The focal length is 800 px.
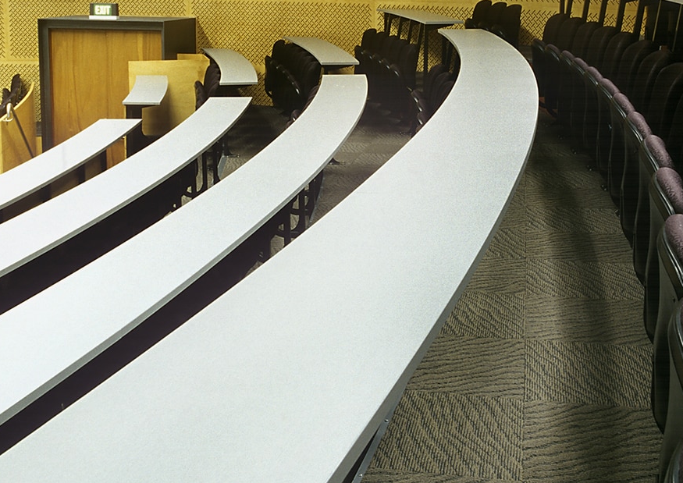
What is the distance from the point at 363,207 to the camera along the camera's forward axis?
112 centimetres

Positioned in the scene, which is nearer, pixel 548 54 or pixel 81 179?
pixel 81 179

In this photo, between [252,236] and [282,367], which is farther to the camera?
[252,236]

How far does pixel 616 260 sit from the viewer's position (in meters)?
2.03

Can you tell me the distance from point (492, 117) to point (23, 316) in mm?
1082

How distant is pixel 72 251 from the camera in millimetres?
1713

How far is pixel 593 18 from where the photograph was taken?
483 centimetres

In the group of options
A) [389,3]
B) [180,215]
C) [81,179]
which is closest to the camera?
[180,215]

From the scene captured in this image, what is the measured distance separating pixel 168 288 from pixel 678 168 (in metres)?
1.06

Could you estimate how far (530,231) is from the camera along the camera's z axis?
88.2 inches

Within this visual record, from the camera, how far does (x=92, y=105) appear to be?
6015 mm

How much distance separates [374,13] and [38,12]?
111 inches

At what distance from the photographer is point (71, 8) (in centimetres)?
636

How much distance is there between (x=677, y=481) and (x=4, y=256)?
94 cm

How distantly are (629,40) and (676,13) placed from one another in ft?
1.89

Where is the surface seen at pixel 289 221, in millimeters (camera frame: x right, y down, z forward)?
(-146, -62, 2294)

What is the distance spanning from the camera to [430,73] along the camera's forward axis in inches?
155

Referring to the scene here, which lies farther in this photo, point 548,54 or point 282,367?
point 548,54

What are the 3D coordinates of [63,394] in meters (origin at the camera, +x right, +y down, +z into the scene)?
(-0.46, 0.25, 1.40)

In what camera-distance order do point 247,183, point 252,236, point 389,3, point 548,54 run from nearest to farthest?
1. point 247,183
2. point 252,236
3. point 548,54
4. point 389,3

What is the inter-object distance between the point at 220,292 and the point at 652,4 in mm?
2438

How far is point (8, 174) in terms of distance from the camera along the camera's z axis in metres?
1.93

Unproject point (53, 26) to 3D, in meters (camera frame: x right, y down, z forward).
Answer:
(-2.20, -1.65, 5.99)
